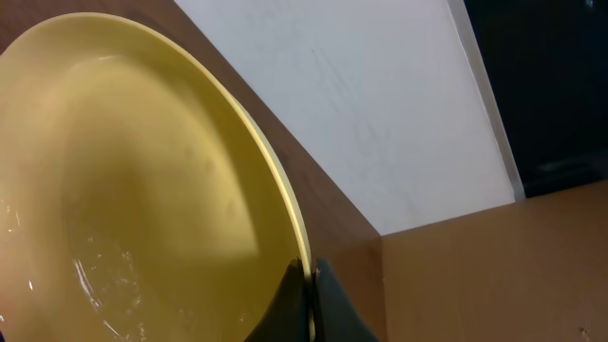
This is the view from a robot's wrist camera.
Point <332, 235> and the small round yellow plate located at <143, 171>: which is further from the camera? point <332, 235>
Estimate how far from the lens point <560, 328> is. about 54.5 cm
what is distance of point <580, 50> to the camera about 52.4 cm
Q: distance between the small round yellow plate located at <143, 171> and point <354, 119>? about 55.9 cm
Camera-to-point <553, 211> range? about 67.4 cm
